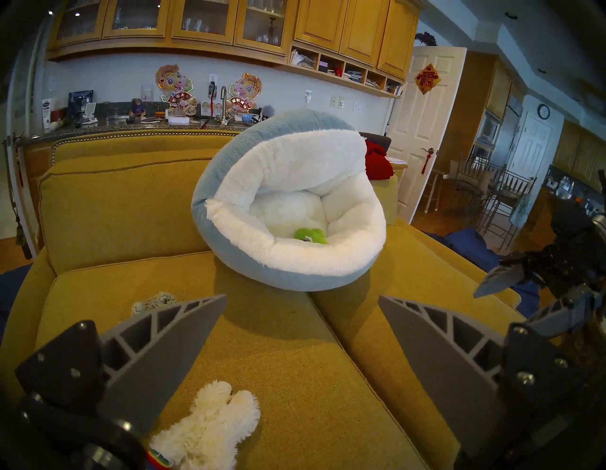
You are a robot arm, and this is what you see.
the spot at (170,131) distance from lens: 0.7 m
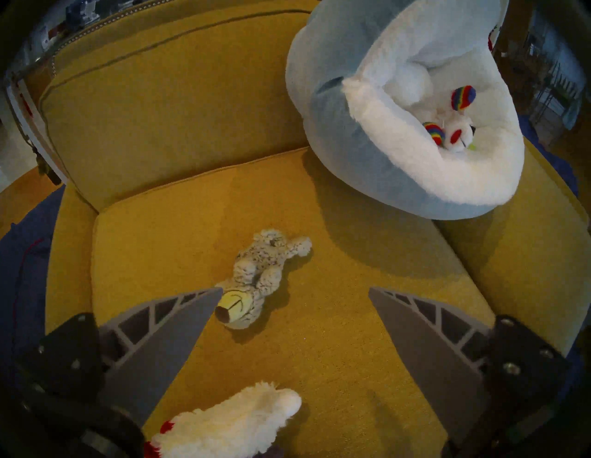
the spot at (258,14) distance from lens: 0.3 m
